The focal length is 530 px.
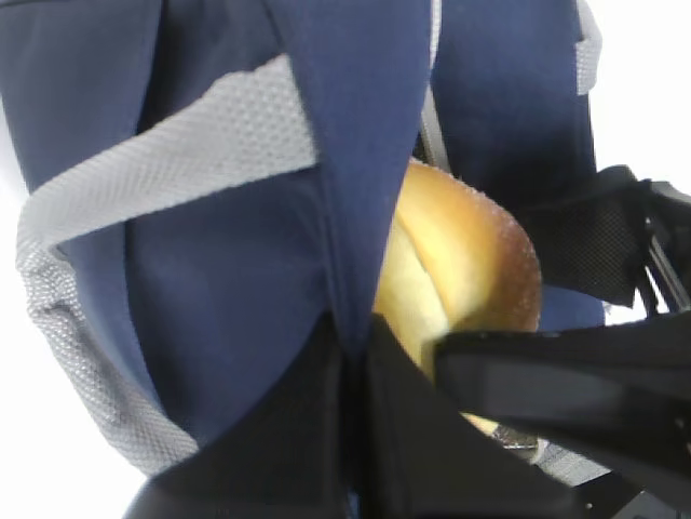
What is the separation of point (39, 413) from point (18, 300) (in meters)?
0.064

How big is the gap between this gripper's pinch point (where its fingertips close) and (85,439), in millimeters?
245

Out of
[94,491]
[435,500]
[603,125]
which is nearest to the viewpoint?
[435,500]

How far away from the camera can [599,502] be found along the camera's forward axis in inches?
20.57

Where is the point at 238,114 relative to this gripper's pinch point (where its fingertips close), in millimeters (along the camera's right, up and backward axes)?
(-22, 55, 23)

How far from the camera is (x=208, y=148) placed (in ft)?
0.332

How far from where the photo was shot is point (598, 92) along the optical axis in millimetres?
418

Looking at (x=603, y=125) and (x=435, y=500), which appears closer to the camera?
(x=435, y=500)

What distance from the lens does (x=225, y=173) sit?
0.103m

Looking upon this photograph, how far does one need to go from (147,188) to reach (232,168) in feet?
0.066

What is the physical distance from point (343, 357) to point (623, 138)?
421 mm

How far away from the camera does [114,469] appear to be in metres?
0.309

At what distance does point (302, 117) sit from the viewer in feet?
0.318

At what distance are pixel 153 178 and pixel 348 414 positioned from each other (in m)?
0.060

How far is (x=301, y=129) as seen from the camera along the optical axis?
9.7cm

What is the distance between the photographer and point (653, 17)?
43.0cm

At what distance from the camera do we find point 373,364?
0.310 feet

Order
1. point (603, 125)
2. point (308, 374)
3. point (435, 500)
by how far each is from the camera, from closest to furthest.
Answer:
1. point (435, 500)
2. point (308, 374)
3. point (603, 125)

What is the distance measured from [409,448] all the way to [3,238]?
0.268 meters

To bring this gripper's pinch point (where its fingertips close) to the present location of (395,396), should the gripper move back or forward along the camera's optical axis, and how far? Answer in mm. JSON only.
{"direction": "back", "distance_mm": 37}

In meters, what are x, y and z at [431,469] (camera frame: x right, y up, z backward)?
(0.010, -0.027, -0.063)

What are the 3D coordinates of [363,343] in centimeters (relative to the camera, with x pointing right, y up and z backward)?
(0.3, -2.0, -10.3)

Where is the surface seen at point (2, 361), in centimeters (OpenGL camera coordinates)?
(-17.7, -6.2, -27.6)

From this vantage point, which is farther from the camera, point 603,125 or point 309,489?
point 603,125

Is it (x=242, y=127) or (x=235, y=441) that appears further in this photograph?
(x=242, y=127)

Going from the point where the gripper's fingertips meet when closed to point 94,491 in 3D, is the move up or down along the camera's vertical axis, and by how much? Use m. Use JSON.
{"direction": "down", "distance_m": 0.111}
